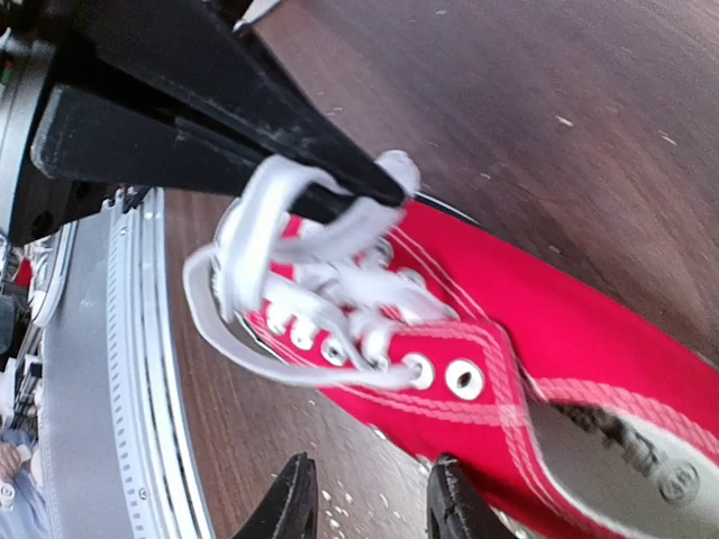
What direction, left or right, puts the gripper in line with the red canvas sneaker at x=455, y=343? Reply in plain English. The red canvas sneaker at x=455, y=343 is positioned to the gripper's right.
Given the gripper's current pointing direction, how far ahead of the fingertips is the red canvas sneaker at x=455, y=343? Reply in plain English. Ignoring sideways offset, the red canvas sneaker at x=455, y=343 is ahead of the fingertips along the tool axis by 1.9 cm.
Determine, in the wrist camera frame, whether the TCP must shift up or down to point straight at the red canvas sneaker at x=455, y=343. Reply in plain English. Judging by the wrist camera, the tool tip reaches alignment with the red canvas sneaker at x=455, y=343 by moving up.
